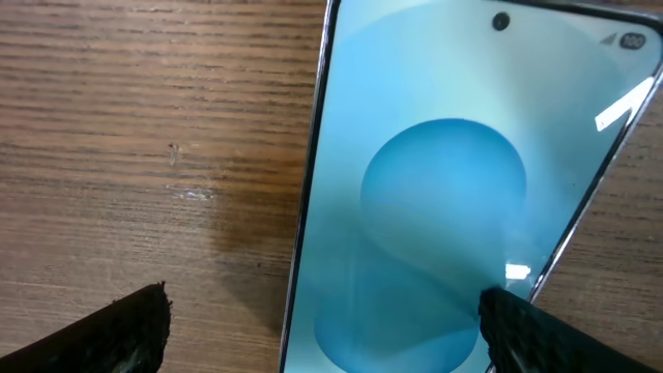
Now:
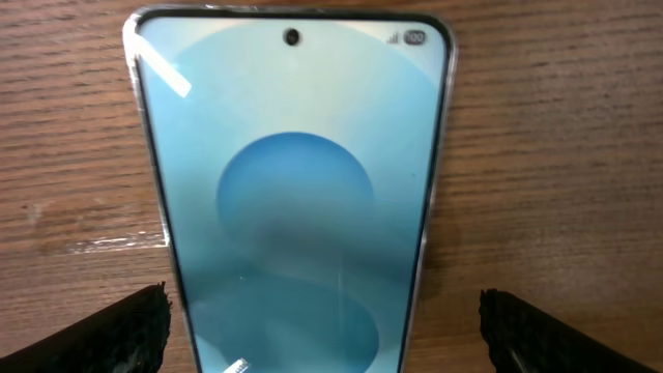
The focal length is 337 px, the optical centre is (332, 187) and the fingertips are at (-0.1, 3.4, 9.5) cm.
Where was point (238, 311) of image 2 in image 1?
[345, 293]
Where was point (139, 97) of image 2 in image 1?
[322, 62]
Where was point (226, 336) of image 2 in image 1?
[325, 316]
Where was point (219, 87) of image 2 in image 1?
[403, 62]
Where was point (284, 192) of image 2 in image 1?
[432, 180]
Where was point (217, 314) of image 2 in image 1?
[322, 291]
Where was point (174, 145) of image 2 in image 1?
[339, 115]
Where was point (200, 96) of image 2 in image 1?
[381, 70]
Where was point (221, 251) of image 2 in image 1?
[348, 231]
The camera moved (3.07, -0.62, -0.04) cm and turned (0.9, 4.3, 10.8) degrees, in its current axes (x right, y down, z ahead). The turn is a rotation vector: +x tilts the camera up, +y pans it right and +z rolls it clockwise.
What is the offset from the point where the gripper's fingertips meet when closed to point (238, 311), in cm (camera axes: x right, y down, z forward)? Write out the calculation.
Match in image 1: (345, 293)
Lens distortion: small
Without the rotation = (345, 293) rotated by (-0.9, -4.3, -10.8) degrees = (340, 297)
Disparity in x = 340 − 238 = 102 px
Pixels from centre = 340 − 332 = 8 px
Depth = (focal length × move right − pixels from centre × move ahead) ÷ disparity = (337 × 3.07 − 8 × (-0.04)) ÷ 102 = (1034.59 − (-0.32)) ÷ 102 = 1034.91 ÷ 102 = 10.1 cm
Right of the camera = (x − centre x) × depth ÷ focal length = (238 − 332) × 10.1 ÷ 337 = -2.8 cm
Down from the camera = (y − centre y) × depth ÷ focal length = (311 − 187) × 10.1 ÷ 337 = 3.7 cm
From the fingertips = (right, down, depth) − fingertips = (-2.8, 3.7, 10.1) − (-0.1, 3.4, 9.5) = (-2.7, 0.3, 0.6) cm
Would closing now pinch that exact spot? maybe
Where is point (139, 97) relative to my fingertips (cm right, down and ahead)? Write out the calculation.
Match in image 1: (322, 62)
Lens distortion: small
Without the rotation = (322, 62) rotated by (-0.9, -4.3, -10.8) degrees = (274, 73)
Disparity in x = 274 − 139 = 135 px
Pixels from centre = 274 − 332 = -58 px
Depth = (focal length × move right − pixels from centre × move ahead) ÷ disparity = (337 × 3.07 − (-58) × (-0.04)) ÷ 135 = (1034.59 − 2.32) ÷ 135 = 1032.27 ÷ 135 = 7.6 cm
Right of the camera = (x − centre x) × depth ÷ focal length = (139 − 332) × 7.6 ÷ 337 = -4.4 cm
Down from the camera = (y − centre y) × depth ÷ focal length = (97 − 187) × 7.6 ÷ 337 = -2.0 cm
From the fingertips = (right, down, depth) − fingertips = (-4.4, -2.0, 7.6) − (-0.1, 3.4, 9.5) = (-4.3, -5.4, -1.9) cm
Would closing now pinch that exact spot? no
